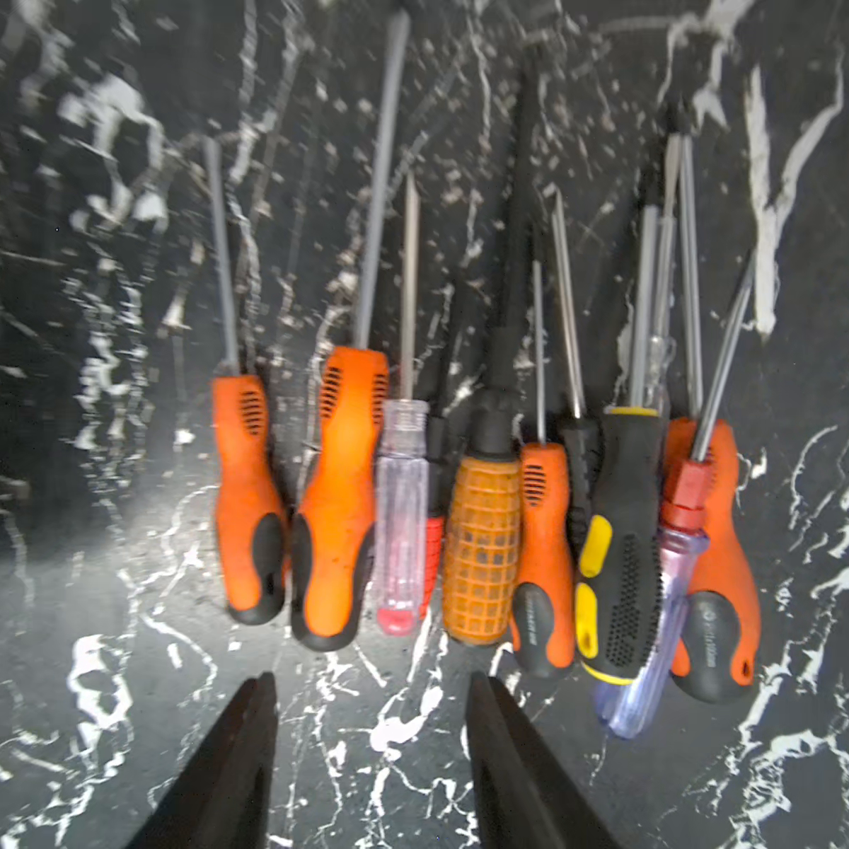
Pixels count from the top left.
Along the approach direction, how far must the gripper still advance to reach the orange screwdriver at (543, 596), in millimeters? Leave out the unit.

65

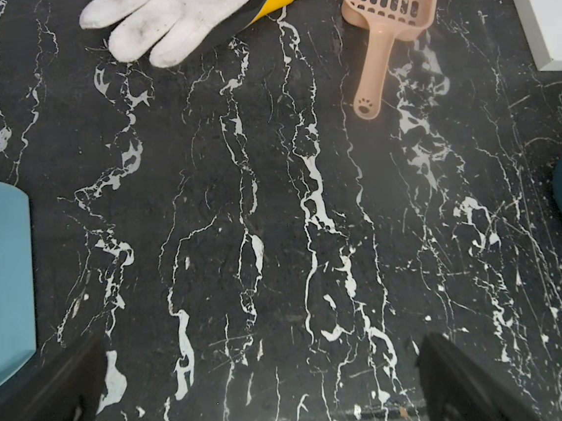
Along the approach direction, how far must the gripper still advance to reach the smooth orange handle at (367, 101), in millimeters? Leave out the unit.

219

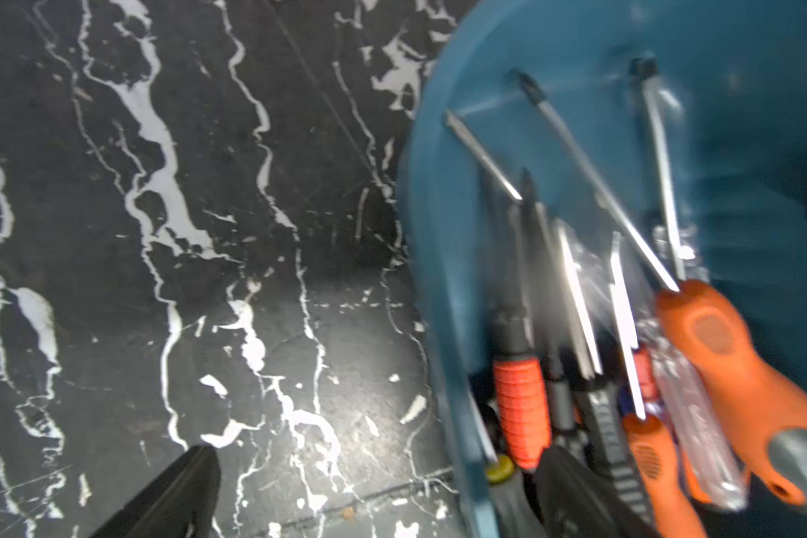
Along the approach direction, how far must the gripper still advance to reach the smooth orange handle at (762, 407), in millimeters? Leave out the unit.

31

